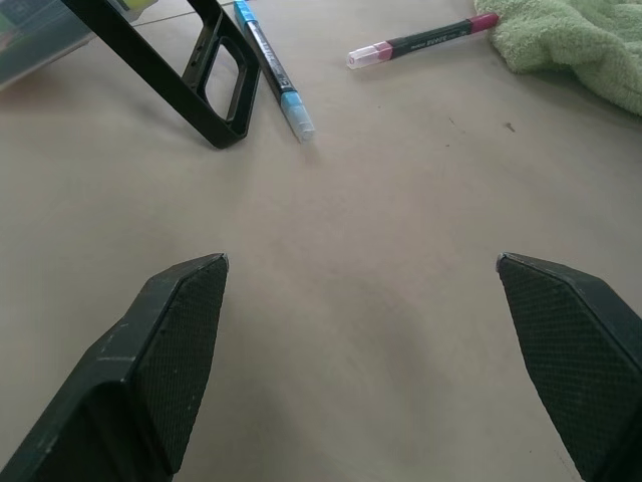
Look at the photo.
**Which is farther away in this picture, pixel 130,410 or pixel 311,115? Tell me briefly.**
pixel 311,115

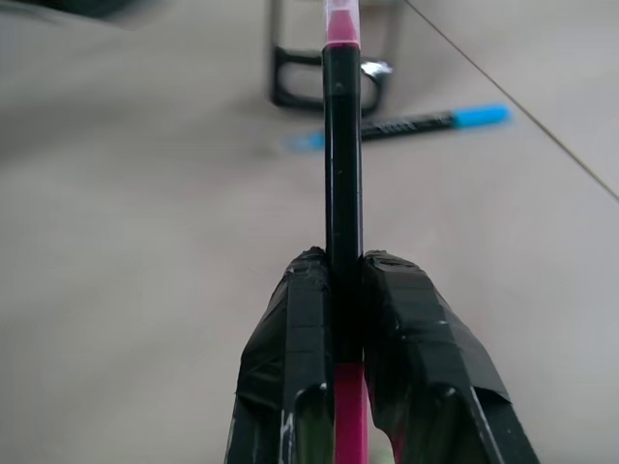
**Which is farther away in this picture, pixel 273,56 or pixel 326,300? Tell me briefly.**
pixel 273,56

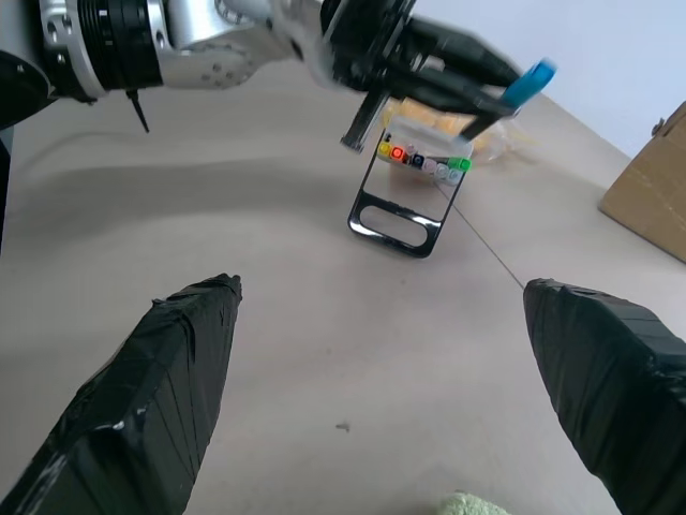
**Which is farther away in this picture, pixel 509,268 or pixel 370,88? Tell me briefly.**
pixel 509,268

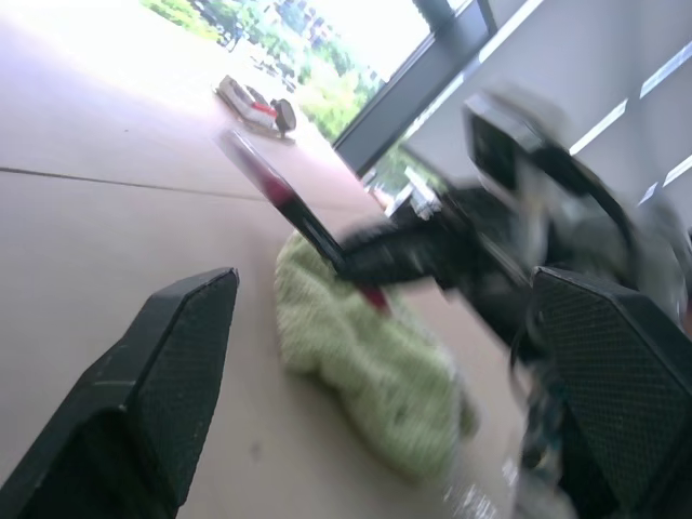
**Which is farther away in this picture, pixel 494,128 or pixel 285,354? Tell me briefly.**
pixel 285,354

